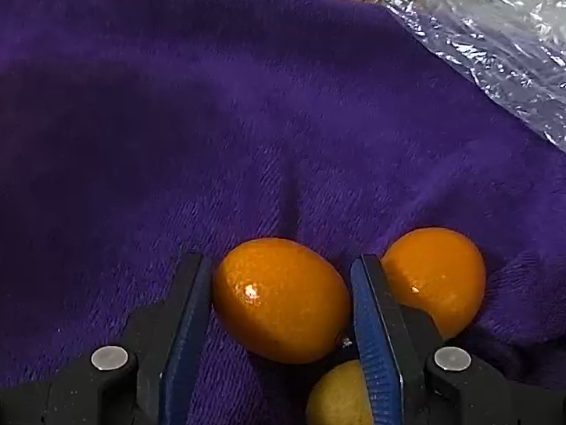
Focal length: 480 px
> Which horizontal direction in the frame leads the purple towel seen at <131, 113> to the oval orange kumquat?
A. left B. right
B. right
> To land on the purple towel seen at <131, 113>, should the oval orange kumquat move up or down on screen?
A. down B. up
B. up
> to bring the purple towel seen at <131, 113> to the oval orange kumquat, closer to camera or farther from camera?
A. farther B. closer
B. closer
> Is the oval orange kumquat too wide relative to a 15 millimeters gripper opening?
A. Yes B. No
A. Yes
